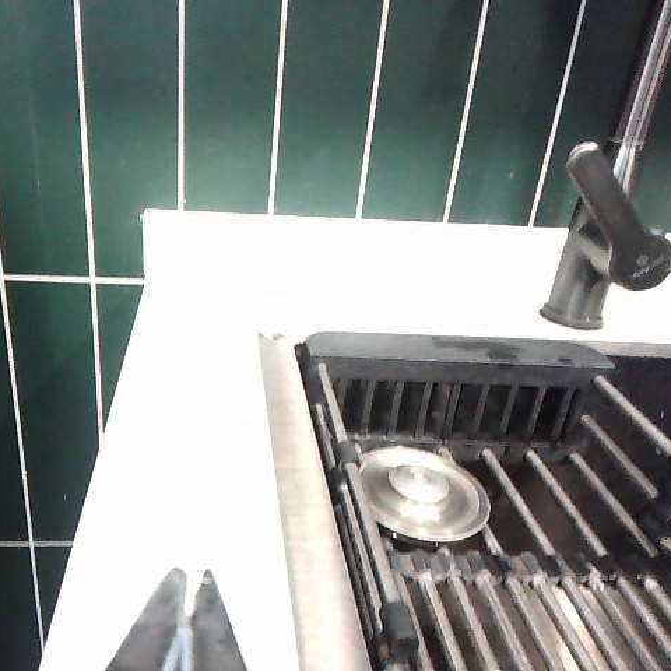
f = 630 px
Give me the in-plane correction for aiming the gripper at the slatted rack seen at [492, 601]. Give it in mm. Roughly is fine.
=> Shift 133mm to the right and 204mm down.
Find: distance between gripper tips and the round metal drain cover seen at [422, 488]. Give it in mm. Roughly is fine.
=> About 320mm.
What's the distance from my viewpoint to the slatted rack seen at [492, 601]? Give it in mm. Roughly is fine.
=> The slatted rack seen at [492, 601] sits about 334mm away.
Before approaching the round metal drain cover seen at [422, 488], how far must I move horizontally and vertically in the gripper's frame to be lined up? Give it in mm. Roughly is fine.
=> The alignment correction needed for the round metal drain cover seen at [422, 488] in the gripper's frame is 110mm to the right and 191mm down.
